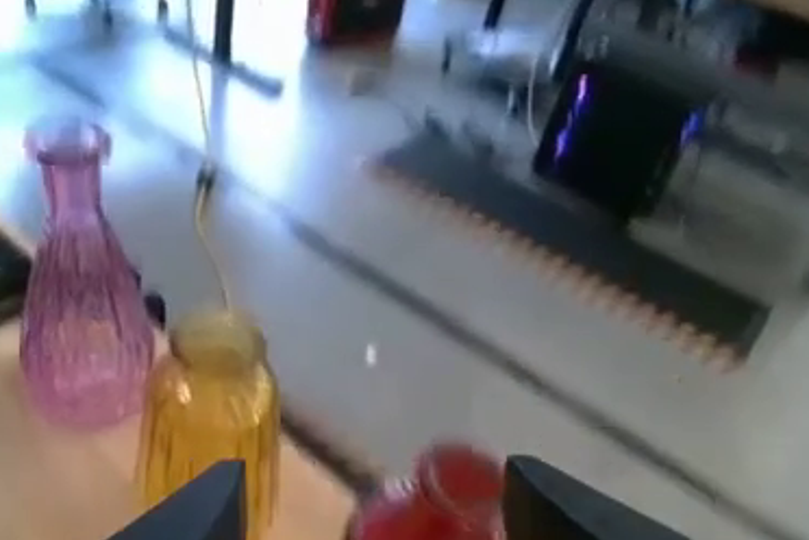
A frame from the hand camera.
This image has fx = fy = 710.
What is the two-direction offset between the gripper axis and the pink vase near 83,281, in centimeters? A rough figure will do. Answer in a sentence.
The gripper should go 12 cm to the left and 2 cm down.
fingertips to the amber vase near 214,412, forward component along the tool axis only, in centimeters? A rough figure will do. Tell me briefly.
15 cm more.
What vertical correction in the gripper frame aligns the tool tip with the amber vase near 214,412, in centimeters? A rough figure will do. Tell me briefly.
You'd move 5 cm down.
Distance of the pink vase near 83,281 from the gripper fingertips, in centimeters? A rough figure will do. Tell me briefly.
It measures 25 cm.
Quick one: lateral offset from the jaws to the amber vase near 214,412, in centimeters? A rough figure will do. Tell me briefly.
About 5 cm to the left.
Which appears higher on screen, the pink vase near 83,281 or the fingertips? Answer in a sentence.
In the camera image, the pink vase near 83,281 appears higher than the fingertips.
